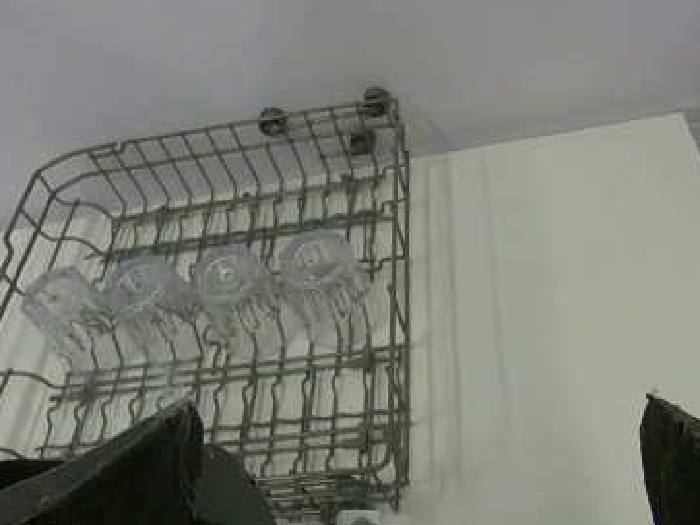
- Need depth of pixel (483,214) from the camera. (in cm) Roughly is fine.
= 80
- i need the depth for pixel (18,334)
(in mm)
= 872
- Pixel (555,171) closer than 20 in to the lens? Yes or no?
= No
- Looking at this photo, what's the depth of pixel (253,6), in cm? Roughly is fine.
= 78
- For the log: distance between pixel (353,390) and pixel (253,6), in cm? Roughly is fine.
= 40
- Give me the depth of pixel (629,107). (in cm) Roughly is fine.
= 84
